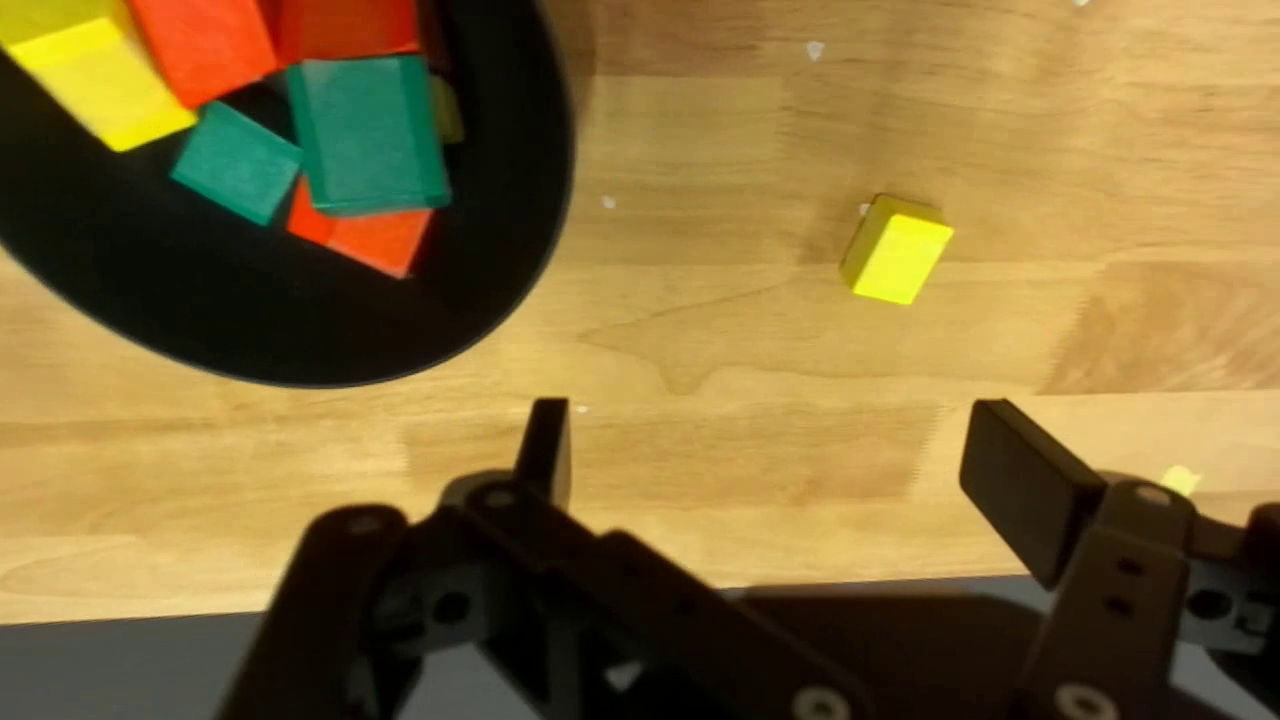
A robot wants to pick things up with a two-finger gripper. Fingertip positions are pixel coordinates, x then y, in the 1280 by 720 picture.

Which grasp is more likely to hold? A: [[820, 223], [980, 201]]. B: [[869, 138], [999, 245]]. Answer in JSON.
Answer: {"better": "A", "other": "slips"}

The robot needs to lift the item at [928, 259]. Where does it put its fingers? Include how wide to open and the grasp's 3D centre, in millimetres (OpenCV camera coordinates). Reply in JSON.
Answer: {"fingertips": [[818, 194], [945, 294]], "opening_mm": 82, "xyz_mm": [102, -49, 308]}

